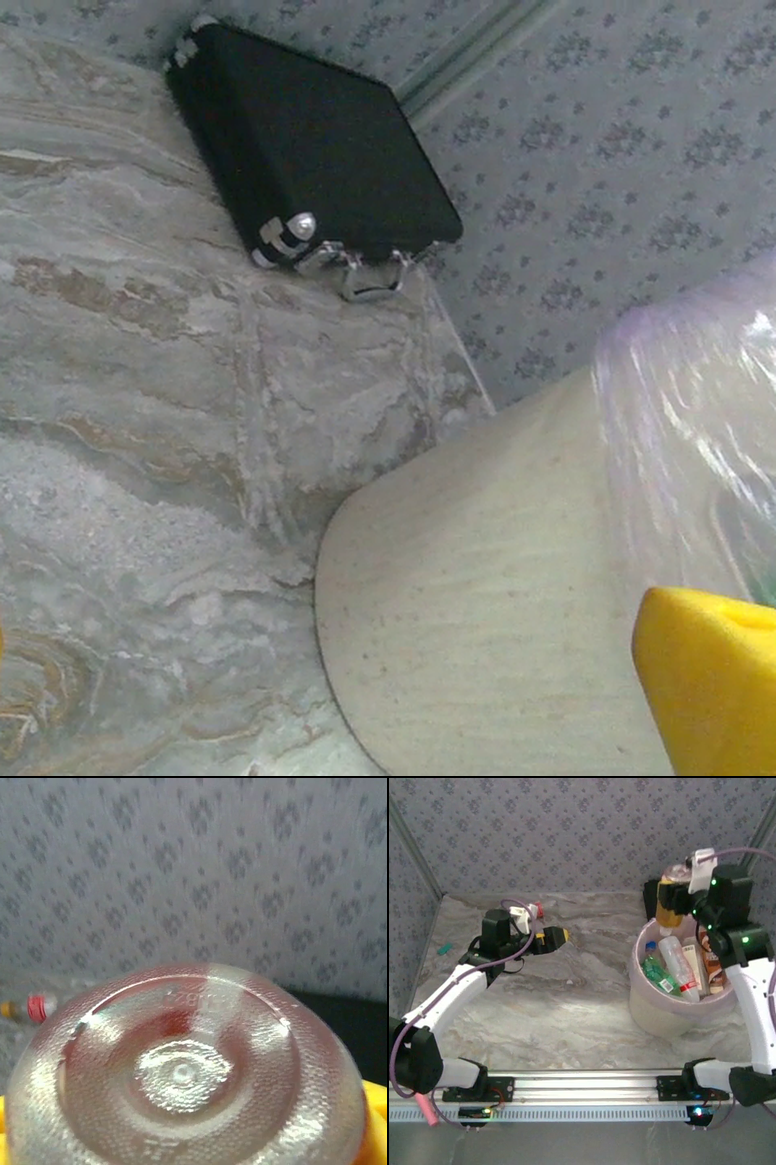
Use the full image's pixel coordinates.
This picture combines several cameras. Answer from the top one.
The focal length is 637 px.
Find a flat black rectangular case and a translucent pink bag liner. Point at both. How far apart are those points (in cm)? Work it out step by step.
Flat black rectangular case: at (312, 148), depth: about 53.2 cm
Translucent pink bag liner: at (698, 386), depth: about 24.0 cm
Difference across the image: about 24.8 cm
Depth difference = 53.2 - 24.0 = 29.2 cm
Total distance = sqrt(difference across the image^2 + depth difference^2) = sqrt(24.8^2 + 29.2^2) = 38.3 cm
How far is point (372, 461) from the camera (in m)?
0.520
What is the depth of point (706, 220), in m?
0.632
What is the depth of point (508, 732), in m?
0.306
